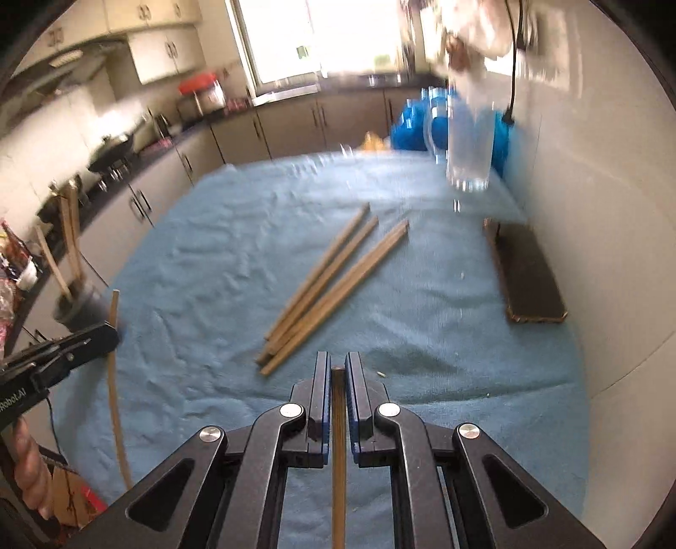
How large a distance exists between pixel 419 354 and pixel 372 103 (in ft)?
4.51

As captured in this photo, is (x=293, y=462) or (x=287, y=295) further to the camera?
(x=287, y=295)

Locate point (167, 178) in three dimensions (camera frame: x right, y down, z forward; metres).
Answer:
(-0.868, -0.594, 1.058)

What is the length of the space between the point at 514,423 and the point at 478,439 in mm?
153

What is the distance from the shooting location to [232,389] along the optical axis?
0.711ft

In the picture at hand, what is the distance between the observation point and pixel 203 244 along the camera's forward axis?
0.38 m

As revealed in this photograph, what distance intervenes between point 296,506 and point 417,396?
13.1 centimetres

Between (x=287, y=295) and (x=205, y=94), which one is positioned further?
(x=205, y=94)

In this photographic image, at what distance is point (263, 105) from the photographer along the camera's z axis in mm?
1172

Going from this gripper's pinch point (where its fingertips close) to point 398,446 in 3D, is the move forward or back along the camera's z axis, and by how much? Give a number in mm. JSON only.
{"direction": "back", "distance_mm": 65}

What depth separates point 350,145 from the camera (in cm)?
131.2

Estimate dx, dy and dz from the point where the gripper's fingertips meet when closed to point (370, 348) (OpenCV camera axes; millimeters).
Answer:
(32, 14, 97)

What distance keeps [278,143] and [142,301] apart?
54.77 inches

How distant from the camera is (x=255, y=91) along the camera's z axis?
1384 millimetres

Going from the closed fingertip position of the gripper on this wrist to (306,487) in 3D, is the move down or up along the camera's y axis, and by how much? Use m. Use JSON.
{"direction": "down", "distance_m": 0.111}

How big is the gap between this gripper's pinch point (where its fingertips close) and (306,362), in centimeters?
10.4

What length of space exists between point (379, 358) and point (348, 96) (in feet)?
4.58

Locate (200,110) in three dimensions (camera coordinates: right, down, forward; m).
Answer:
(-0.819, -1.126, 1.158)

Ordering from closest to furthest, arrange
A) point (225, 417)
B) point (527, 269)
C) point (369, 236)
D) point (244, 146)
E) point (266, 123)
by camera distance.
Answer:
point (225, 417), point (527, 269), point (369, 236), point (266, 123), point (244, 146)

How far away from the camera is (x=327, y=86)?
1118mm

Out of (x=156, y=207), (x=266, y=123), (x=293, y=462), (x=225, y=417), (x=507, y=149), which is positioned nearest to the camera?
(x=293, y=462)

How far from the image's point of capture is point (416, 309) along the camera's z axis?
9.61 inches

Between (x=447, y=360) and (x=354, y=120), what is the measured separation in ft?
4.58

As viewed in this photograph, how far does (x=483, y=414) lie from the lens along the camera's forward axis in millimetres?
167

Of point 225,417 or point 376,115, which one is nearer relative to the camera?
point 225,417

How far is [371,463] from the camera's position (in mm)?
68

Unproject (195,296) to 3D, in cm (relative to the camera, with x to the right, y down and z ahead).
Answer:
(-17.8, 0.6, 30.3)
